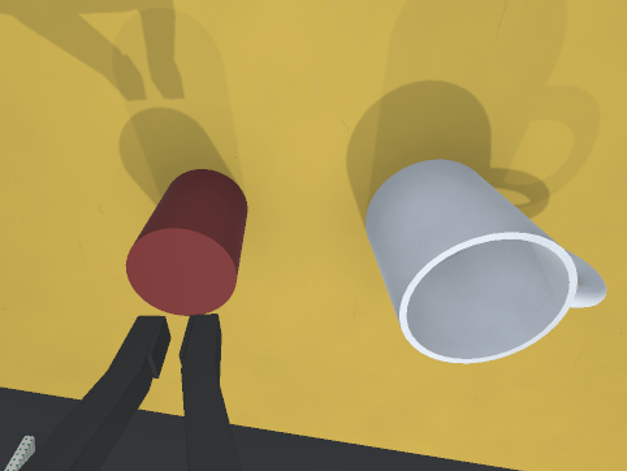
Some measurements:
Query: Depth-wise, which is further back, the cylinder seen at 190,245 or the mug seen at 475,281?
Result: The mug.
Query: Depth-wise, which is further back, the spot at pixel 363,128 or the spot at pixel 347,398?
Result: The spot at pixel 347,398.
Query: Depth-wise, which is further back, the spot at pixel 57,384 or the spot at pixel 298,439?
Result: The spot at pixel 298,439.
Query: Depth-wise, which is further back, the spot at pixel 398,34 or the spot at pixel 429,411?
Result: The spot at pixel 429,411.
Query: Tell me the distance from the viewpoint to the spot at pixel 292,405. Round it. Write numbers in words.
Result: Twelve inches.
